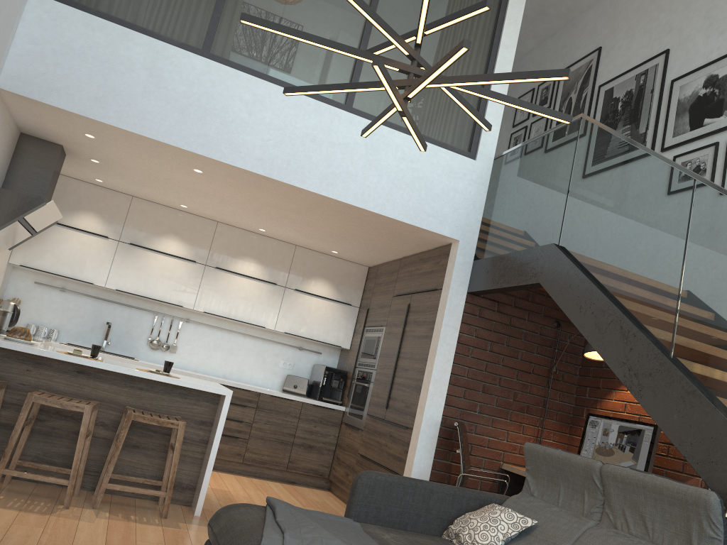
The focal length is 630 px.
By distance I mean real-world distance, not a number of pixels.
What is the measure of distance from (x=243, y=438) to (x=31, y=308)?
7.97 ft

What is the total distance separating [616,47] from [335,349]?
14.0 ft

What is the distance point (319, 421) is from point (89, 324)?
251 cm

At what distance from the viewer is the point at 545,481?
3436 mm

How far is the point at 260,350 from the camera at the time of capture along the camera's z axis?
687 cm

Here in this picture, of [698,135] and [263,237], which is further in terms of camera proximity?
[263,237]

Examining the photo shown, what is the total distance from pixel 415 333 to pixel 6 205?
3365mm

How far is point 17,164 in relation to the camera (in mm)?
4919

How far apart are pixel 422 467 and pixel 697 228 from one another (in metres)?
2.69

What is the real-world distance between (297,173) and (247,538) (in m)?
2.84

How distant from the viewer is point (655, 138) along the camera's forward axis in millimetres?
5298

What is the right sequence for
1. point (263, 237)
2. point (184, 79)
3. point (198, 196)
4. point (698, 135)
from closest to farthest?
point (184, 79) < point (698, 135) < point (198, 196) < point (263, 237)

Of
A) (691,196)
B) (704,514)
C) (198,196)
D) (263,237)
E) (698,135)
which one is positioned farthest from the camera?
(263,237)

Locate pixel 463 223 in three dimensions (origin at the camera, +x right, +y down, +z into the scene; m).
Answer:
(0.81, -0.40, 5.14)

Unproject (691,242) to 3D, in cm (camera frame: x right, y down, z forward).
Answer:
(164, -15, 314)

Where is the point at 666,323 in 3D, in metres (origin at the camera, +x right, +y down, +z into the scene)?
(1.51, 0.25, 3.15)

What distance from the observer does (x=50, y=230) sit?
5.98 m

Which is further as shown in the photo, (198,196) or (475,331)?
(198,196)

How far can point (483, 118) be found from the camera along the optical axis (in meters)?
2.52

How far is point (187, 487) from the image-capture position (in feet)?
14.5

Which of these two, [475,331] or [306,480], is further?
[306,480]

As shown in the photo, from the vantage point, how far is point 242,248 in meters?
6.59

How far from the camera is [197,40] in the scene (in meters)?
4.58
